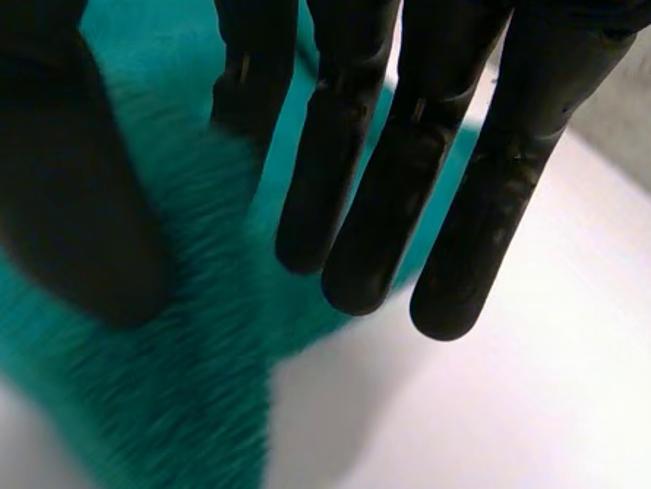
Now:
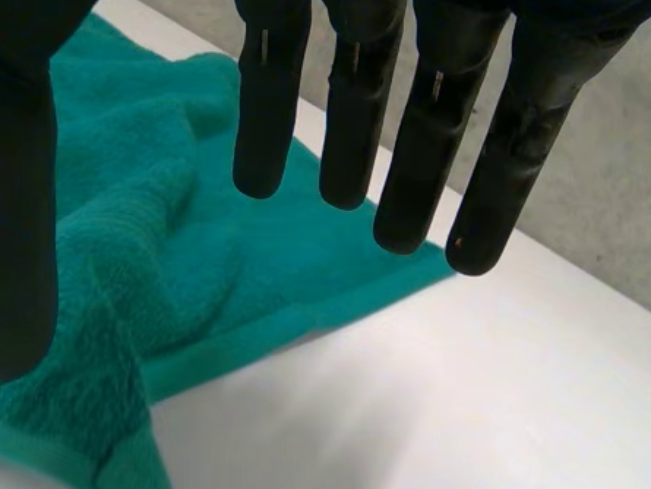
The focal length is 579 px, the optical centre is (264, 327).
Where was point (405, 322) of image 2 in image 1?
[542, 308]
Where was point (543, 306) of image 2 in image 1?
out of view
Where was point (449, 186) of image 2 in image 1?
[598, 160]
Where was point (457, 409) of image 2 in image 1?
[593, 423]
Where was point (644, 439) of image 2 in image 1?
out of view
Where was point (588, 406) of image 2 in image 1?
out of view
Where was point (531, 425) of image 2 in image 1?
out of view
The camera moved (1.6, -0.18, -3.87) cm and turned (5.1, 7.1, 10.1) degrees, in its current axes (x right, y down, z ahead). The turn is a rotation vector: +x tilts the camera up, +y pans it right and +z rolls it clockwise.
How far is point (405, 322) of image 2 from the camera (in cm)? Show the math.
Match in image 1: (542, 308)
Lens distortion: small
With the camera's turn undone = (542, 308) rotated by (-5.1, -7.1, -10.1) degrees = (455, 319)
Disparity in x = 455 - 405 = 50 px
Pixels from centre = 455 - 264 = 191 px
Depth = (focal length * move right - pixels from centre * move ahead) / disparity = (579 * 1.6 - 191 * (-3.87)) / 50 = (926.4 - (-739.17)) / 50 = 1665.57 / 50 = 33.3 cm
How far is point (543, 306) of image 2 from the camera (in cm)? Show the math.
Match in image 1: out of view, so can't triangulate
Depth ≈ 44.7 cm
